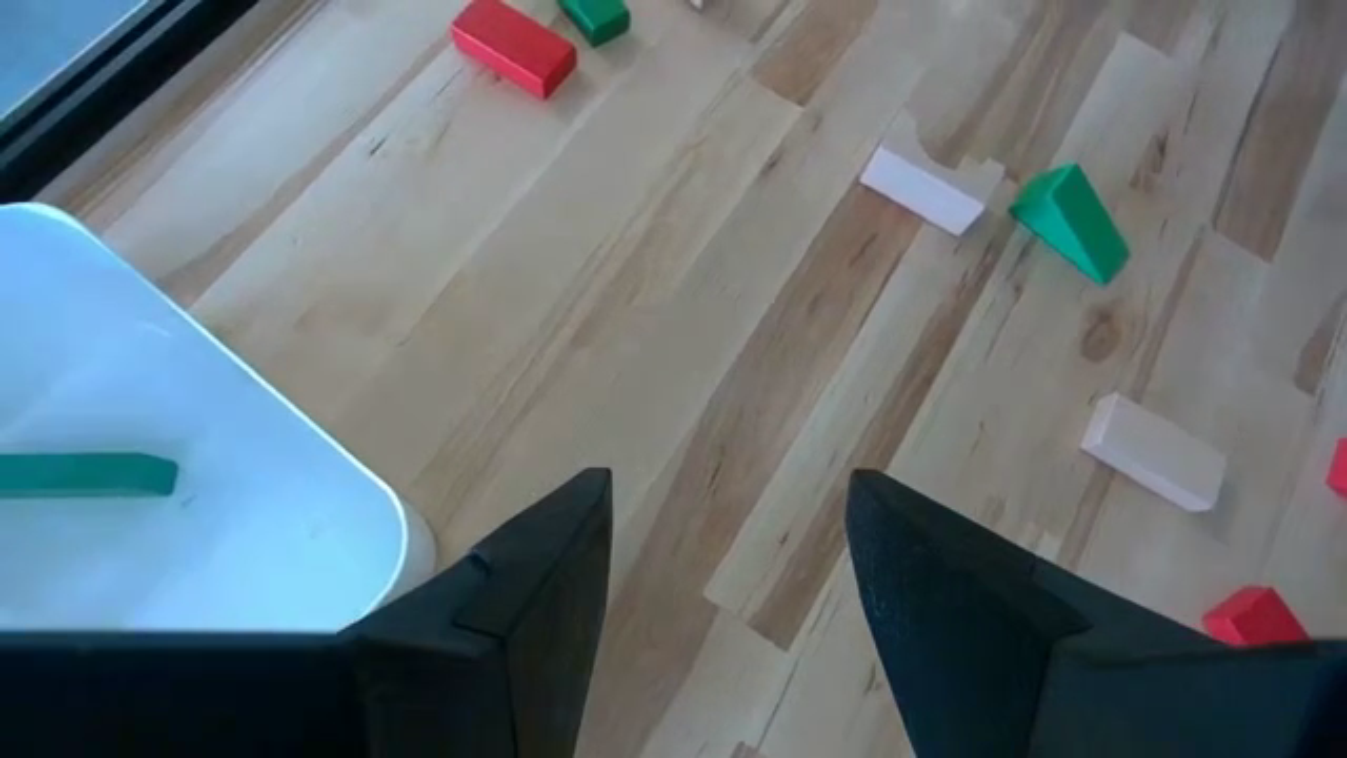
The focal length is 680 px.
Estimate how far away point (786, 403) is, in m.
0.33
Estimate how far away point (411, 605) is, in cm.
6.3
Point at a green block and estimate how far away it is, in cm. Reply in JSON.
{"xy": [1059, 209], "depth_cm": 34.9}
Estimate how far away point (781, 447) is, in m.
0.32
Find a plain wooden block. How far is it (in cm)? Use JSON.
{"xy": [1133, 441], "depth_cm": 32.1}
